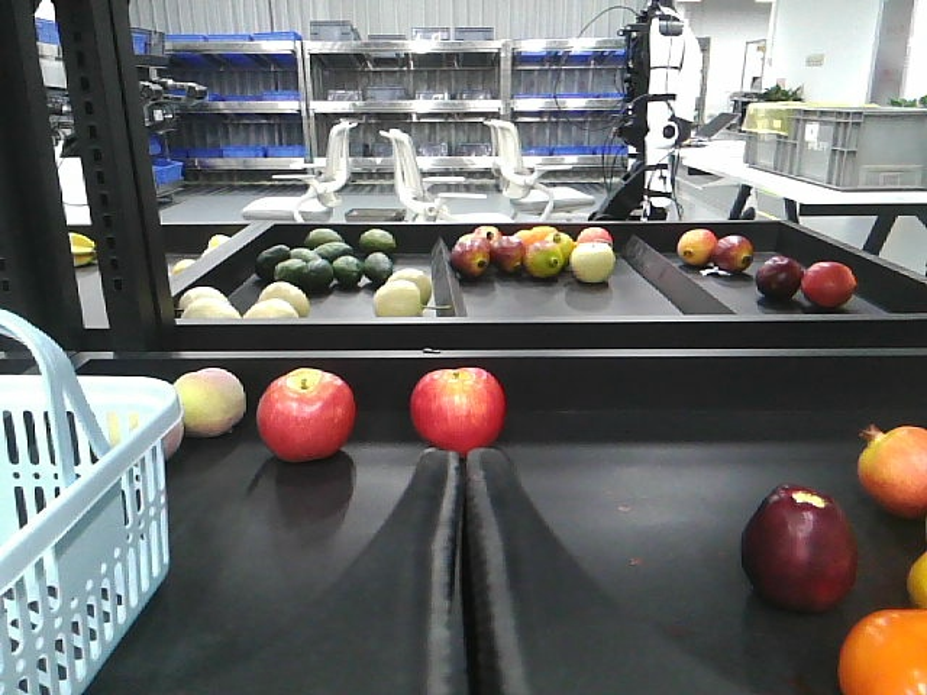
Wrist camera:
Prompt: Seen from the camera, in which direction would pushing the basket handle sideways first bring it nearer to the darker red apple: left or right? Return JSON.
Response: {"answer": "right"}

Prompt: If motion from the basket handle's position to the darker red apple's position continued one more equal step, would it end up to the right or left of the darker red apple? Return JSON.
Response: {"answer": "right"}

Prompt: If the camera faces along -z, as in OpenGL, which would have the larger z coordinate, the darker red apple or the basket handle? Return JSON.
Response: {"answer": "the basket handle"}

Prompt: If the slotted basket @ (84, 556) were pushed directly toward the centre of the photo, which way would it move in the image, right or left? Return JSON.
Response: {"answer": "right"}

